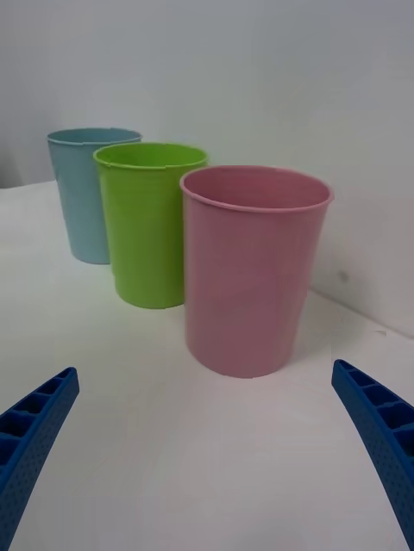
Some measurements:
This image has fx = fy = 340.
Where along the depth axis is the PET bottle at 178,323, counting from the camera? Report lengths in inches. I don't see any PET bottle in this image.
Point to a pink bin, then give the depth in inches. 255,275, 13.4 inches
